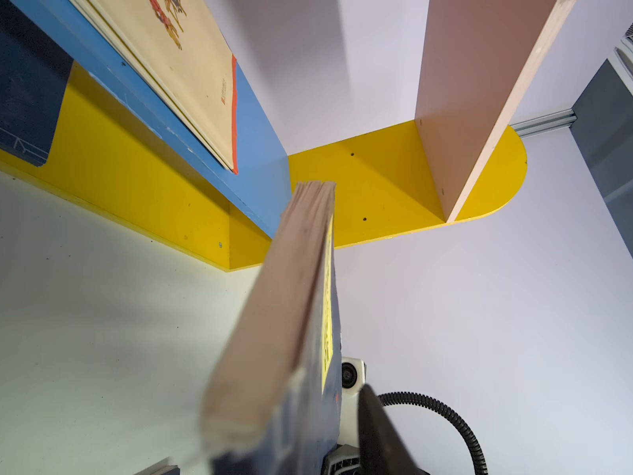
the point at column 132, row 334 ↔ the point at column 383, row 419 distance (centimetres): 31.8
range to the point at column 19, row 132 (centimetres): 21.3
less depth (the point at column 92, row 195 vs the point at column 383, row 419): point at column 383, row 419
